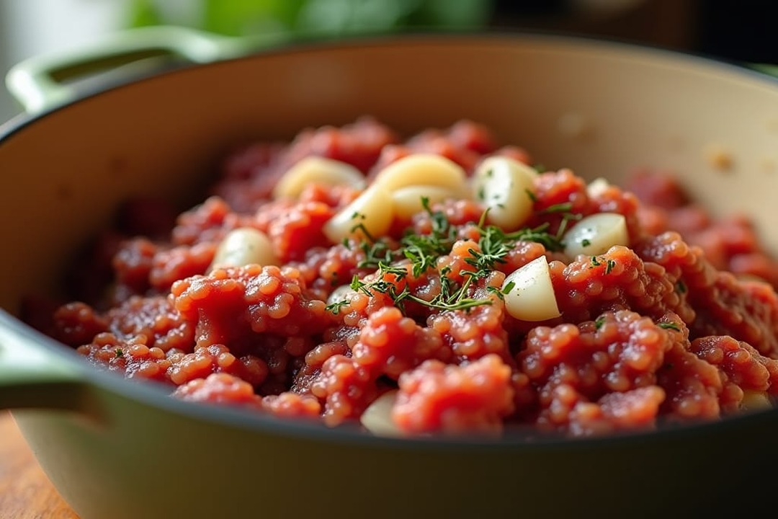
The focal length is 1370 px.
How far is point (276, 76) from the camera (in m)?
0.522
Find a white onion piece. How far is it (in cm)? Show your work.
Position in the image: (423, 174)
Opposite edges: (378, 173), (465, 175)
Size in pixels = √((465 - 378)² + (175 - 173)²) = 87 px
Actual size ≈ 2.8 cm
Distance from the camera = focal length · actual size / size in pixels = 1370 · 2.8 / 87 = 44.1 cm
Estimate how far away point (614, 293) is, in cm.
37.6
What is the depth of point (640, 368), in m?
0.352
